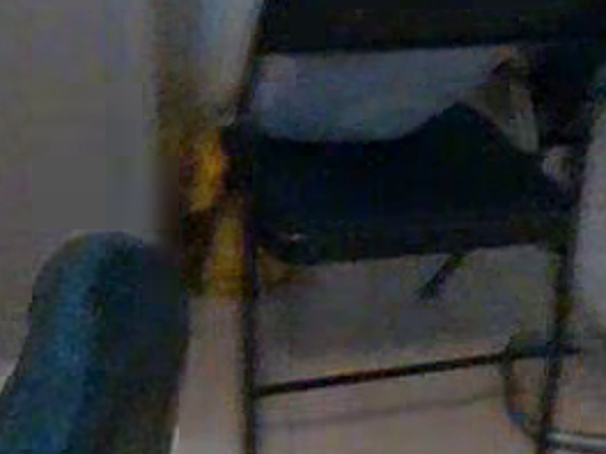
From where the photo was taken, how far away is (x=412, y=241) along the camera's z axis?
3.079 ft

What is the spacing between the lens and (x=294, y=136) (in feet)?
3.384

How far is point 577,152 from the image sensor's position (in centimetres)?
102.5

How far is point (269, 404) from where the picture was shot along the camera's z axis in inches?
47.01

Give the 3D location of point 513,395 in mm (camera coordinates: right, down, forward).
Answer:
(280, 225, 1235)

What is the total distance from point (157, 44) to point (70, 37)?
8.4 cm

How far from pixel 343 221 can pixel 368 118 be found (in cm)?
13.4

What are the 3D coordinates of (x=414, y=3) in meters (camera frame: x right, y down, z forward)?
(0.099, -0.199, 0.843)

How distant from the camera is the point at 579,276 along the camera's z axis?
1.085 m

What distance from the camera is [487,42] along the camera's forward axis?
35.04 inches

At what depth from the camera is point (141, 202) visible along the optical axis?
3.234 ft

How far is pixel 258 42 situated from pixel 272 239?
19.1 cm

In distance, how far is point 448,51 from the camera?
926mm

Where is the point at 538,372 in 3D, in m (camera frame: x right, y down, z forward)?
(0.328, 0.204, 1.295)

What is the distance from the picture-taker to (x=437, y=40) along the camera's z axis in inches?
34.37
